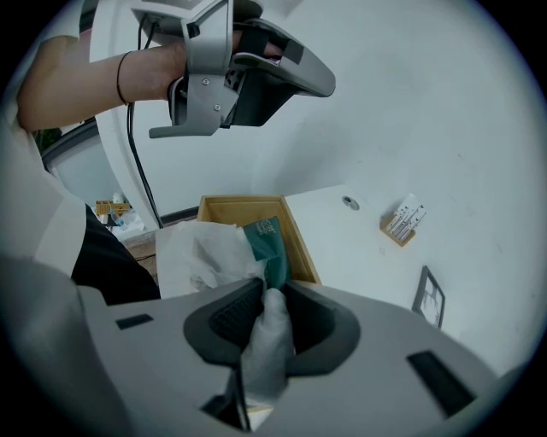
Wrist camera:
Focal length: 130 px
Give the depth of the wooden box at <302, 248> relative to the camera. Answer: 12.6 centimeters
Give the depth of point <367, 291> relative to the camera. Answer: 20.3 centimeters
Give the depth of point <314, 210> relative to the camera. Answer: 33.4 centimeters
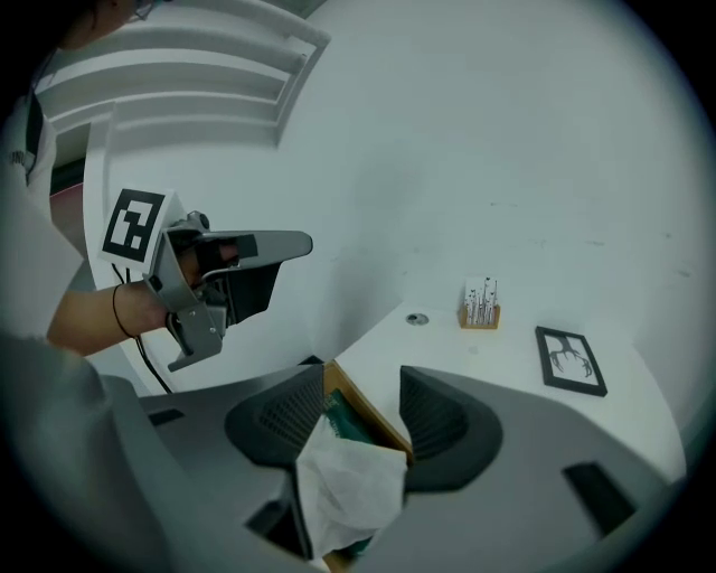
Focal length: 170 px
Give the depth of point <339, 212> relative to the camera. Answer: 64.7 centimeters
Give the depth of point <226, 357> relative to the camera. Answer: 72.0 centimeters
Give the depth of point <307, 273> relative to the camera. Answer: 92.5 centimeters
